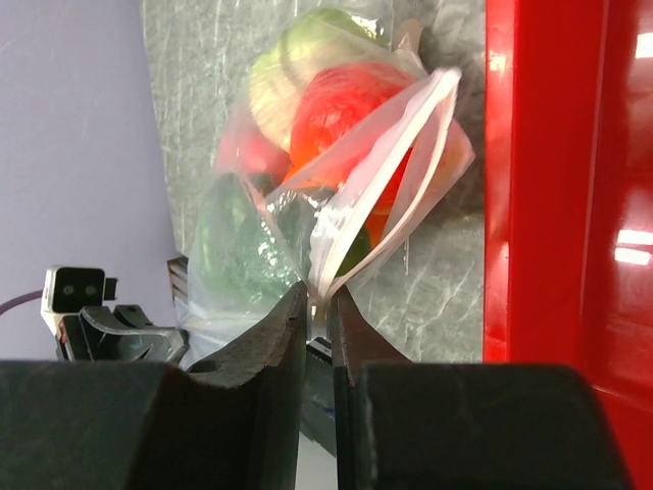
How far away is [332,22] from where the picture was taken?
24.5 cm

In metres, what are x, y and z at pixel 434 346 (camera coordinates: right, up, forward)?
(0.078, -0.081, 0.314)

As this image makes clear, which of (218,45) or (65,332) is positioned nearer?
(65,332)

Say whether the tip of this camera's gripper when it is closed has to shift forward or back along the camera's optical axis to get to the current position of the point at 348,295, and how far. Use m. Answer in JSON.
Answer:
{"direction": "back", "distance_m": 0.021}

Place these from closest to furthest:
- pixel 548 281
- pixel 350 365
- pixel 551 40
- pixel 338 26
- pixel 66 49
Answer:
pixel 350 365 → pixel 551 40 → pixel 548 281 → pixel 338 26 → pixel 66 49

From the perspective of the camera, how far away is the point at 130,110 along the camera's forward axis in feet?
2.075

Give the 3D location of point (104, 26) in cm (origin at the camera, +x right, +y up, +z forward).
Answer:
(-34.1, 32.2, 58.7)

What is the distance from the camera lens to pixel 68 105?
1.901ft

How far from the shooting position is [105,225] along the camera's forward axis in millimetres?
645

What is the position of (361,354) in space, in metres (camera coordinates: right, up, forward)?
(0.006, -0.023, 0.082)

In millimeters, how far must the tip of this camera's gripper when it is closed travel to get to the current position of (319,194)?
46

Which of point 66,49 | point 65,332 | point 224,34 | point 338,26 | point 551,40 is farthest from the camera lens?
point 66,49

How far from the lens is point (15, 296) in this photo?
0.586 m

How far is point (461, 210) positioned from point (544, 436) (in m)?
0.251

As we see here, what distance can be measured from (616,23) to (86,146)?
2.174ft

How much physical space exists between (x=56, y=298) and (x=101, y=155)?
13.98 inches

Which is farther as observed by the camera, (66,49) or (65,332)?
(66,49)

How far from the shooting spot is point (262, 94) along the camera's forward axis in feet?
0.821

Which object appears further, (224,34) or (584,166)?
(224,34)

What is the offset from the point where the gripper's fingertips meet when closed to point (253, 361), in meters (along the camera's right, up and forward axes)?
(-0.010, -0.004, -0.072)

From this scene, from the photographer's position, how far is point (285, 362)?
0.259ft

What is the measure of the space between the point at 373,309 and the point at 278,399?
0.293m

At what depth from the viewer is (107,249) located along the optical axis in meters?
0.655

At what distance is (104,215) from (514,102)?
658 millimetres

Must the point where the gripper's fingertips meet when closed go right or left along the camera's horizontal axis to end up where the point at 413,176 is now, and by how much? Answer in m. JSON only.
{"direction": "right", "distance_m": 0.034}

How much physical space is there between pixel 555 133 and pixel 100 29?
659 mm

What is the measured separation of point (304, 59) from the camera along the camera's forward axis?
0.237 meters
